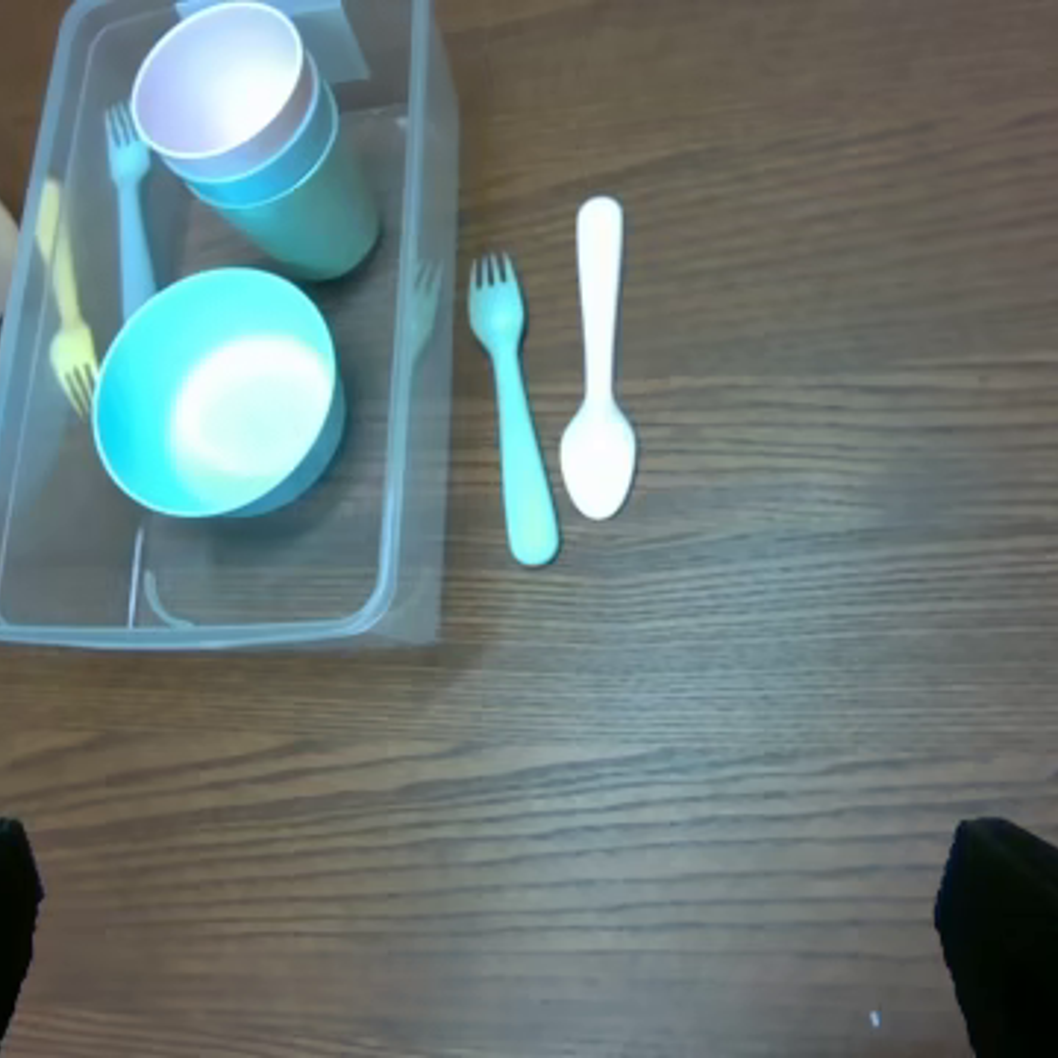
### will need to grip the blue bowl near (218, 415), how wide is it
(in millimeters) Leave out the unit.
112

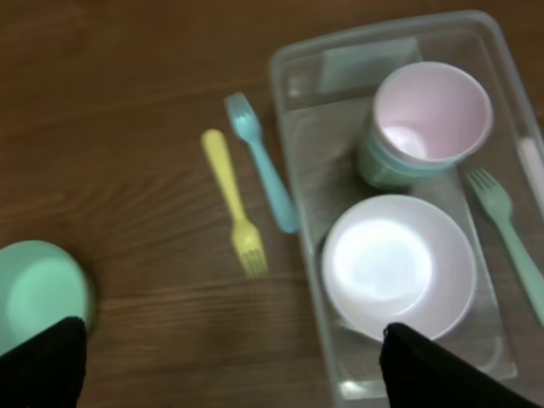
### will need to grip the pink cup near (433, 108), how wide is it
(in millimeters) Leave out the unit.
80

